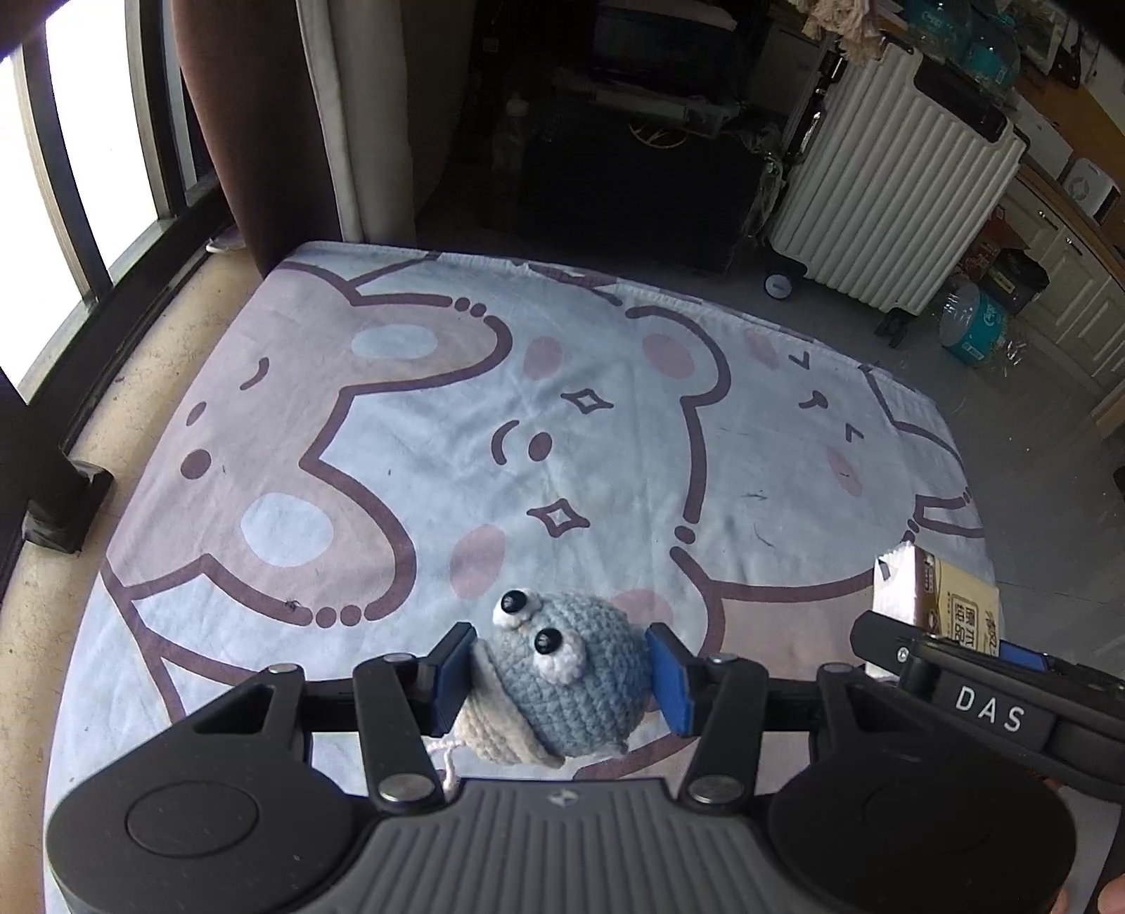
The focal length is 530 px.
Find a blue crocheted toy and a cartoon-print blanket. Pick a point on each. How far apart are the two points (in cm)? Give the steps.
Blue crocheted toy: pixel (563, 679), depth: about 12.1 cm
Cartoon-print blanket: pixel (422, 436), depth: about 33.2 cm
Gap in the image plane: about 12.7 cm
Depth gap = 33.2 - 12.1 = 21.1 cm
Distance = sqrt(gap in the image plane^2 + depth gap^2) = sqrt(12.7^2 + 21.1^2) = 24.6 cm
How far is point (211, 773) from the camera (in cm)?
5.4
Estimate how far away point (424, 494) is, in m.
0.310
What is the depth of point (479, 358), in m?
0.377
